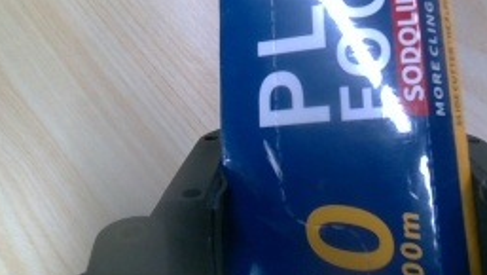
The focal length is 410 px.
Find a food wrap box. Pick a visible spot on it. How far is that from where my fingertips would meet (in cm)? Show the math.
Where the fingertips would meet: pixel (333, 158), depth ≈ 11.2 cm
Food wrap box: pixel (349, 251), depth ≈ 7.3 cm
Ahead = object depth − fingertip depth = 7.3 − 11.2 = -3.9 cm
Right of the fingertips ≈ 0.0 cm
Down from the fingertips ≈ 1.4 cm
Total distance = √(ahead² + right² + down²) = √((-3.9)² + 0.0² + 1.4²) = 4.1 cm
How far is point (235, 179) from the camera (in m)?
0.079
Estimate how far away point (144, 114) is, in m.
0.140
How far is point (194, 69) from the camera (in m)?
0.141
